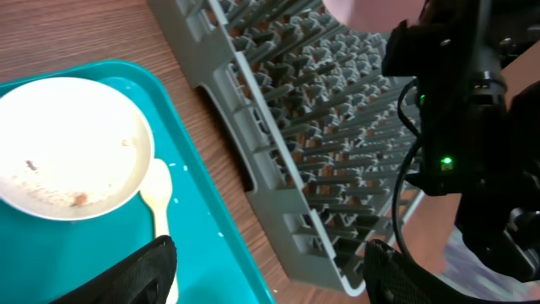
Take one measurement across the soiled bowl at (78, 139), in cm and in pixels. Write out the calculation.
Physical span ~ 12.1 cm
Edge pixels: (77, 78), (77, 219)
Span in pixels = 219 - 78 = 141 px
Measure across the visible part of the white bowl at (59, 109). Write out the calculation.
Physical span ~ 12.1 cm
Edge pixels: (77, 78), (77, 219)
Span in pixels = 219 - 78 = 141 px
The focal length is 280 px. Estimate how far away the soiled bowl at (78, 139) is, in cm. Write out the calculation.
Depth = focal length * physical span / span in pixels = 280 * 12.1 / 141 = 24.0 cm
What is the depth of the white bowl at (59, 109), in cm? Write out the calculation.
Depth = focal length * physical span / span in pixels = 280 * 12.1 / 141 = 24.0 cm
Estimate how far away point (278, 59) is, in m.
0.431
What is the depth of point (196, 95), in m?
0.353
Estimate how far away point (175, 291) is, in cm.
29.9
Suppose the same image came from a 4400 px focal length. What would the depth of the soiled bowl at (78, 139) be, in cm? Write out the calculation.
Depth = focal length * physical span / span in pixels = 4400 * 12.1 / 141 = 377.6 cm
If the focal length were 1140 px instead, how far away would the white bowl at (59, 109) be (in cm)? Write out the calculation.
Depth = focal length * physical span / span in pixels = 1140 * 12.1 / 141 = 97.8 cm
